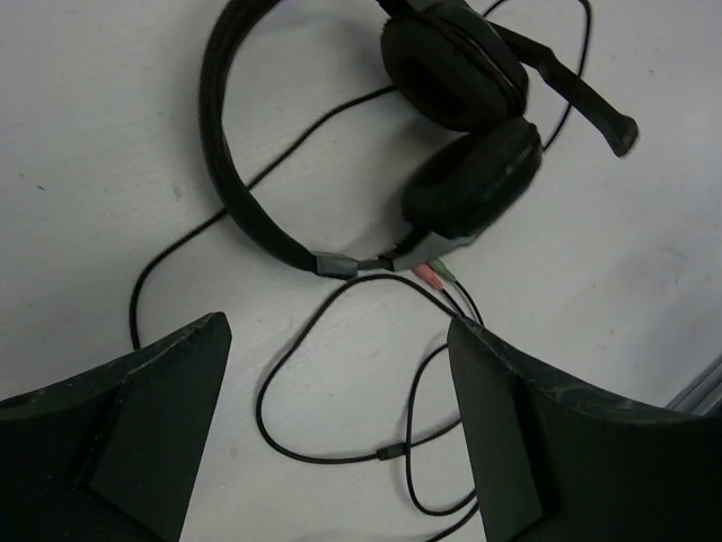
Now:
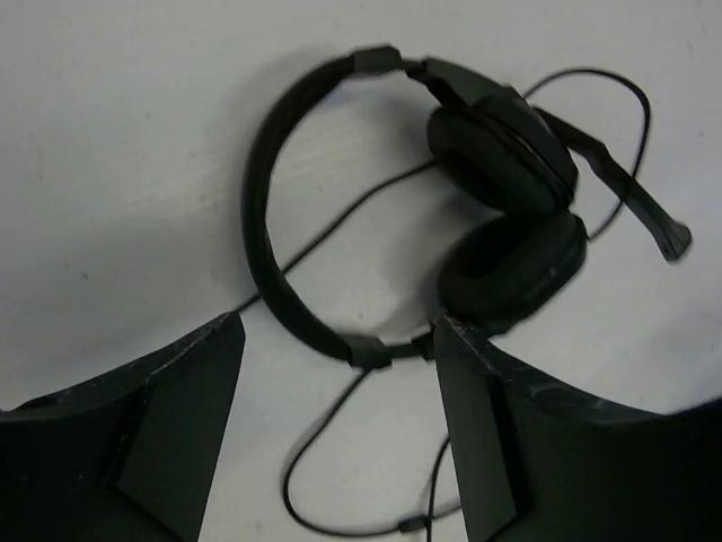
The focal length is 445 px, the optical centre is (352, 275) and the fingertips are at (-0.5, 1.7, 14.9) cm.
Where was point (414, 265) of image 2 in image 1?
[377, 189]
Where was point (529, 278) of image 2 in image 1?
[486, 177]
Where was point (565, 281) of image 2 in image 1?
[523, 188]
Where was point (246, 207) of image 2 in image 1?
[203, 120]
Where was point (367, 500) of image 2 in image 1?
[343, 427]
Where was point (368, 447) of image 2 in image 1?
[341, 371]
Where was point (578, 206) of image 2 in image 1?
[530, 114]
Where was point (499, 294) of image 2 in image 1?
[458, 193]
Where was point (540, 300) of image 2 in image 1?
[499, 202]
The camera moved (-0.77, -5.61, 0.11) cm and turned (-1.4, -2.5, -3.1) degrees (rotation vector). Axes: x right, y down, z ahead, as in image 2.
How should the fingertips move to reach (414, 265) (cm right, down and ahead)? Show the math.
Same point in image 1: (377, 189)
Lens distortion: small
Without the rotation = (377, 189) rotated by (1.4, 2.5, 3.1) degrees = (402, 179)
Shift in y = 179 - 265 = -86 px
Pixels from centre = 179 - 275 = -96 px
Depth = (focal length * move down - pixels from centre * move ahead) / shift = (445 * (-5.61) - (-96) * 0.11) / (-86) = (-2496.45 - (-10.56)) / (-86) = -2485.89 / (-86) = 28.9 cm
Right of the camera = (x - centre x) * depth / focal length = (414 - 352) * 28.9 / 445 = 4.0 cm
Down from the camera = (y - centre y) * depth / focal length = (265 - 275) * 28.9 / 445 = -0.6 cm
From the fingertips = (right, down, depth) - fingertips = (4.0, -0.6, 28.9) - (-0.5, 1.7, 14.9) = (4.5, -2.3, 14.0) cm
If I closed now, would that point be between the fingertips? no
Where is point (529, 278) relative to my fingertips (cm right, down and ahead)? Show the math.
Same point in image 1: (486, 177)
Lens distortion: small
Without the rotation = (486, 177) rotated by (1.4, 2.5, 3.1) degrees = (514, 172)
Shift in y = 172 - 278 = -106 px
Pixels from centre = 172 - 275 = -103 px
Depth = (focal length * move down - pixels from centre * move ahead) / shift = (445 * (-5.61) - (-103) * 0.11) / (-106) = (-2496.45 - (-11.33)) / (-106) = -2485.12 / (-106) = 23.4 cm
Right of the camera = (x - centre x) * depth / focal length = (529 - 352) * 23.4 / 445 = 9.3 cm
Down from the camera = (y - centre y) * depth / focal length = (278 - 275) * 23.4 / 445 = 0.2 cm
From the fingertips = (right, down, depth) - fingertips = (9.3, 0.2, 23.4) - (-0.5, 1.7, 14.9) = (9.8, -1.5, 8.5) cm
If I closed now, would that point be between the fingertips? no
